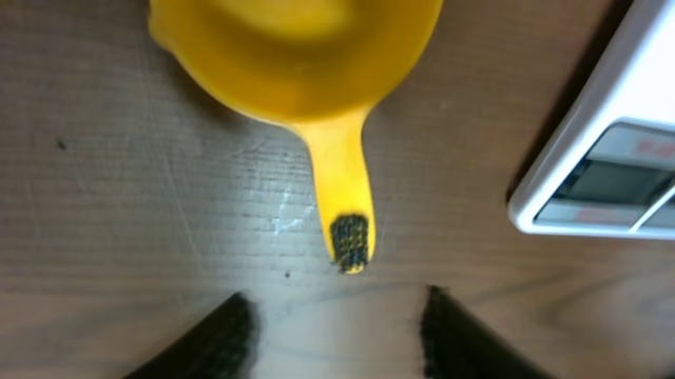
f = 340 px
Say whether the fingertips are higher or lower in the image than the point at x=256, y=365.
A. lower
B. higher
B.
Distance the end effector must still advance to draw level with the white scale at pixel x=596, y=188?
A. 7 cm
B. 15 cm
A.
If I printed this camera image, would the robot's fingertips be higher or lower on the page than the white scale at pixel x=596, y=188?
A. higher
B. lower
B.
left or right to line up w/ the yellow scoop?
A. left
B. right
A.
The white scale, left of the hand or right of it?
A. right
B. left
A.
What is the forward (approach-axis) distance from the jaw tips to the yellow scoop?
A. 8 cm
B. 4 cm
B.
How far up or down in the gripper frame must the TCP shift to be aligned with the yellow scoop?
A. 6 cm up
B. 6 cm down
A.
